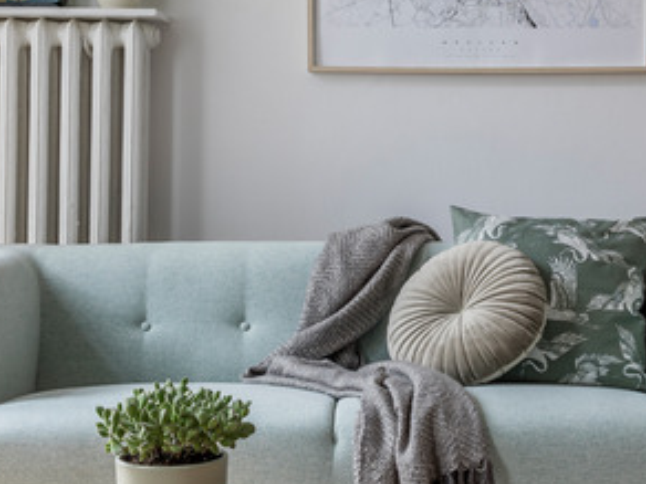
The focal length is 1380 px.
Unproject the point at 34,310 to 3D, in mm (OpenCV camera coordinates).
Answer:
(-670, 160, 3318)

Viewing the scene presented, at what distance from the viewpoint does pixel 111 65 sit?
12.8ft

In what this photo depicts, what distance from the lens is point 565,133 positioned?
3855 millimetres

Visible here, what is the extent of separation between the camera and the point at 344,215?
3.95 metres

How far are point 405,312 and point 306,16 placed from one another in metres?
1.12

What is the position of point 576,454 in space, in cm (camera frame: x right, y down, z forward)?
(50, 42, 271)

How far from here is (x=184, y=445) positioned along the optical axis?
2.26 meters

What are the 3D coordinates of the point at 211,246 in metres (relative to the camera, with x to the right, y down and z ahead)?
(-0.28, 0.01, 3.50)

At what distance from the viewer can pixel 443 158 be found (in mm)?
3903

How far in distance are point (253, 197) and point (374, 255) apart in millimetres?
744

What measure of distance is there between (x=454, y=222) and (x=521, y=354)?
1.82 ft

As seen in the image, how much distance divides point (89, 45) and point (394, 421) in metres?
1.63

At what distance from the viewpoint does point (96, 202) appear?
386 centimetres

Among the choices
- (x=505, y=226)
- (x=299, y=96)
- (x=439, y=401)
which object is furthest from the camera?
(x=299, y=96)

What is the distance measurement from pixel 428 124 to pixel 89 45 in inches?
37.7

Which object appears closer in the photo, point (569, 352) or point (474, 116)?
point (569, 352)

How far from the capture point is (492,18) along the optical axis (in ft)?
12.6

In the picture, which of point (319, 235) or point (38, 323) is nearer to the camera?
point (38, 323)

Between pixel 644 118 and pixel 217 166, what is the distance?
1.22 meters

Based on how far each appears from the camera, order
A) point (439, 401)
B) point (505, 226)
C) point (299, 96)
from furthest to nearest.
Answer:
point (299, 96) → point (505, 226) → point (439, 401)

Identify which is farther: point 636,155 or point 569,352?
point 636,155

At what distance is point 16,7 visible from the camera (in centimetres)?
392

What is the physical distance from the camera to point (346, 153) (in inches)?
155
